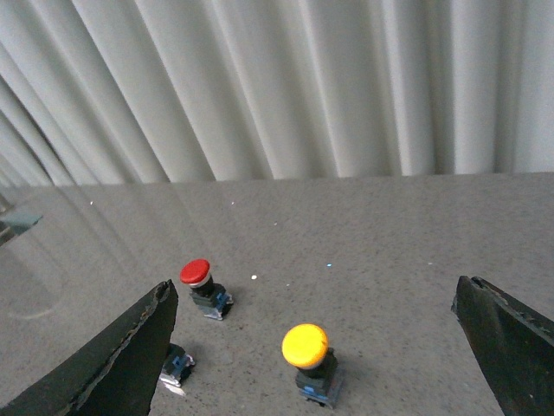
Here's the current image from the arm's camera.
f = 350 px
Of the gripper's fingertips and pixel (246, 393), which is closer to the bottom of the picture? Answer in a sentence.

Pixel (246, 393) is nearer the bottom of the picture than the gripper's fingertips.

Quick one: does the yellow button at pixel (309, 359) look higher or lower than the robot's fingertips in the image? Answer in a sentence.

The yellow button at pixel (309, 359) is lower in the image.

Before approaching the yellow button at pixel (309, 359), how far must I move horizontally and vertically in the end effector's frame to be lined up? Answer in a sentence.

The alignment correction needed for the yellow button at pixel (309, 359) in the end effector's frame is 1.7cm right and 16.4cm down.

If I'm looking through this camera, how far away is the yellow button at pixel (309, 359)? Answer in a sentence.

The yellow button at pixel (309, 359) appears at a camera distance of 26.9cm.

